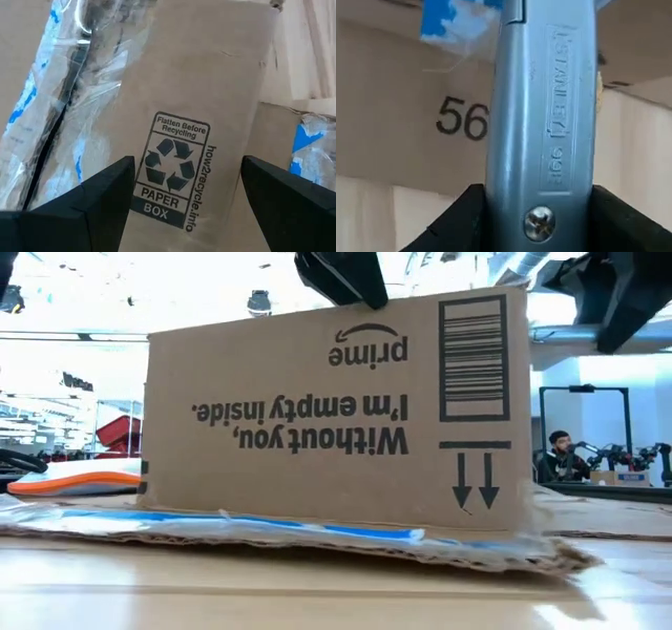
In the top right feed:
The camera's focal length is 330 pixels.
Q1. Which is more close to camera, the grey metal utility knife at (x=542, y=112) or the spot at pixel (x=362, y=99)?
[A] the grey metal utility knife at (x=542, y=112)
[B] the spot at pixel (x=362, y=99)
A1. A

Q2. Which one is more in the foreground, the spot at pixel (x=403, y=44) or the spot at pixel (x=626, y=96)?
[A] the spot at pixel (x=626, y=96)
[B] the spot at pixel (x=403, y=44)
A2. B

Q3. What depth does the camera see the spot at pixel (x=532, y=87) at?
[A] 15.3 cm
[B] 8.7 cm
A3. B

